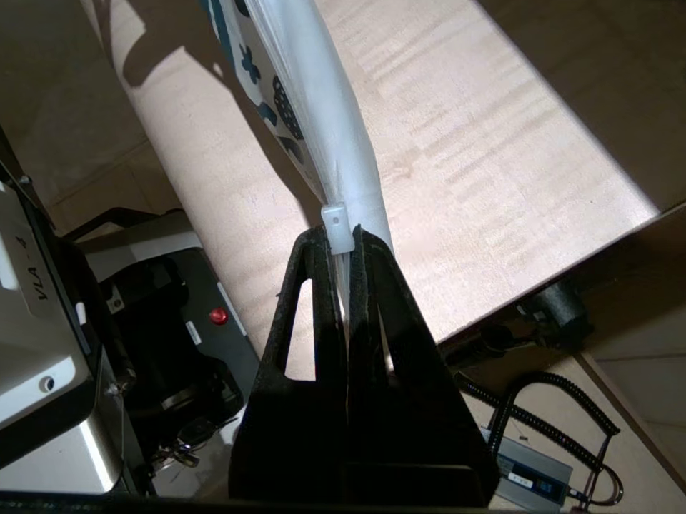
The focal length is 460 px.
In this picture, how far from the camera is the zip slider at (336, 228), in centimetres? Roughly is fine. The distance from the camera to the zip slider at (336, 228) is 12 centimetres.
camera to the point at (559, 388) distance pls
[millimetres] Along the camera's viewing axis, the point at (559, 388) is 975 millimetres out.
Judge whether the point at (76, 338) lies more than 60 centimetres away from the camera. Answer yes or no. no
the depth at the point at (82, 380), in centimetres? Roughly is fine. The point at (82, 380) has a depth from the camera of 34 centimetres.
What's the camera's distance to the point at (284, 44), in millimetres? From the viewpoint of this photo, the point at (284, 44) is 123 millimetres away.
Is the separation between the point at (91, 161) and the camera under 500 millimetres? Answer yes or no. no
